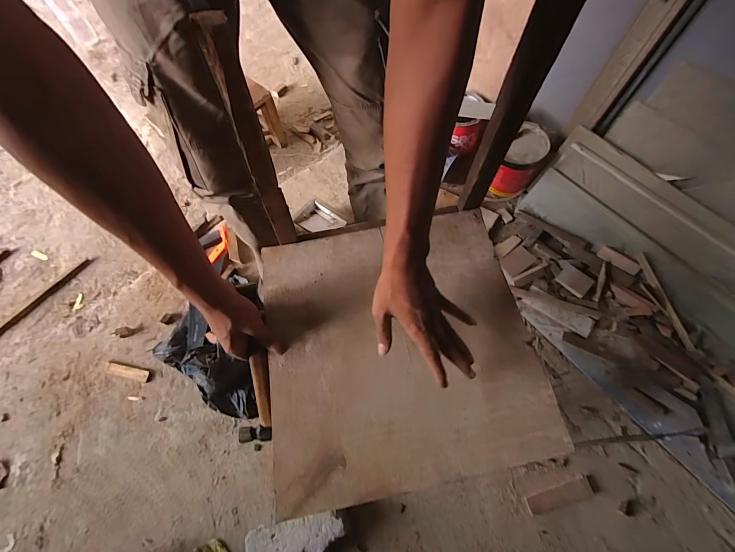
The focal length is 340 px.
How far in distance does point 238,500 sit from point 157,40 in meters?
0.880

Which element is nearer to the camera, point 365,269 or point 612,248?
point 365,269

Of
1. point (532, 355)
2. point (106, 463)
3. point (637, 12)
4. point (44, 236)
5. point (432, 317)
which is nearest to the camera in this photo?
point (432, 317)

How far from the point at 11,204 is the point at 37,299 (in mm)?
425

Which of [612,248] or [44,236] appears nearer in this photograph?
[612,248]

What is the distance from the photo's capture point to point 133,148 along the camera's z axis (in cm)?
31.3

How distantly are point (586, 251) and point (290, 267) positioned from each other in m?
0.832

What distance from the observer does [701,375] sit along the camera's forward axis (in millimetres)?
820

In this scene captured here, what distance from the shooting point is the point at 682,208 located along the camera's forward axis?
2.723 ft

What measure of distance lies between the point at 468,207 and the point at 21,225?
1461 mm

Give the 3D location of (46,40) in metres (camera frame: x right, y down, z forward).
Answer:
(-0.230, -0.168, 0.245)

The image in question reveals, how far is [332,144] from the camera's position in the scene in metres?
1.239

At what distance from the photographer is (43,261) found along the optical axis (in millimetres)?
1099

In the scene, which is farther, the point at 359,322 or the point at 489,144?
the point at 359,322

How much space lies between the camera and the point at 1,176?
1.260 meters

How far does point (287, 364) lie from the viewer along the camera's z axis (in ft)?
1.598

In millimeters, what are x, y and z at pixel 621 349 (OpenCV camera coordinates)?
(649, 187, 874)

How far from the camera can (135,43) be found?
41.4 cm

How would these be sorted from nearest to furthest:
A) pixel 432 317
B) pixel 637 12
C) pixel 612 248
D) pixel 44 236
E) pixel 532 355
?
pixel 432 317 < pixel 532 355 < pixel 637 12 < pixel 612 248 < pixel 44 236

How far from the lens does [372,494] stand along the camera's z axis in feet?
1.378

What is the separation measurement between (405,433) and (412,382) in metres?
0.066

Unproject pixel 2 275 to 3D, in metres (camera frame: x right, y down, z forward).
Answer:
(-1.146, -0.001, 1.075)

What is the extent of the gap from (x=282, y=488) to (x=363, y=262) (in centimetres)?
32.7
